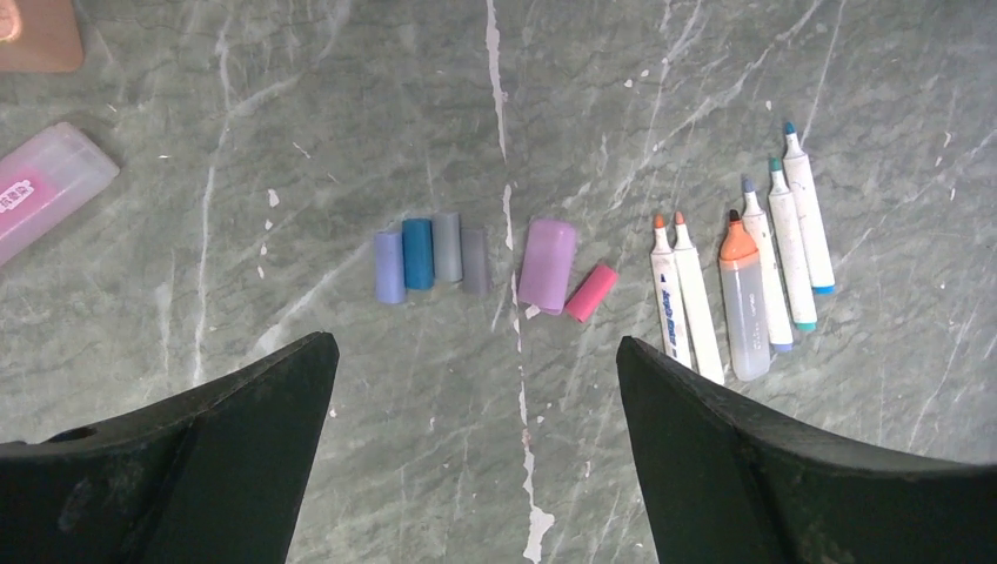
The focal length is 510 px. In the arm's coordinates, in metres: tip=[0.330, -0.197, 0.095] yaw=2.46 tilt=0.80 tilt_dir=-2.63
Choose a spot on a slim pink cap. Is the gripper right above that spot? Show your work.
Slim pink cap: at (600, 281)
Spot straight below the gripper: (414, 292)
Gap right in the image ~ 0.092 m
Gap up in the image ~ 0.003 m
Image right, in the arm's axes = (cos(yaw), sin(yaw)) = (cos(2.46), sin(2.46)) = (-0.777, 0.630)
Image up, in the arm's axes = (-sin(yaw), cos(yaw)) = (-0.630, -0.777)
Move = gap right * image right + gap up * image up = 0.092 * (-0.777, 0.630) + 0.003 * (-0.630, -0.777) = (-0.073, 0.056) m
New position = tip + move = (0.330, -0.197) + (-0.073, 0.056) = (0.257, -0.141) m
Length of the move = sqrt((-0.073)**2 + 0.056**2) = 0.092 m
Lined up (within 0.02 m)? 0.092 >= 0.02, so no
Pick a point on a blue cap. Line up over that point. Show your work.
Blue cap: at (416, 228)
Spot straight below the gripper: (414, 292)
Gap right in the image ~ -0.001 m
Gap up in the image ~ 0.029 m
Image right, in the arm's axes = (cos(yaw), sin(yaw)) = (cos(2.46), sin(2.46)) = (-0.777, 0.630)
Image up, in the arm's axes = (-sin(yaw), cos(yaw)) = (-0.630, -0.777)
Move = gap right * image right + gap up * image up = -0.001 * (-0.777, 0.630) + 0.029 * (-0.630, -0.777) = (-0.017, -0.023) m
New position = tip + move = (0.330, -0.197) + (-0.017, -0.023) = (0.313, -0.220) m
Length of the move = sqrt((-0.017)**2 + (-0.023)**2) = 0.029 m
Lined up before the move (within 0.02 m)? 0.029 >= 0.02, so no
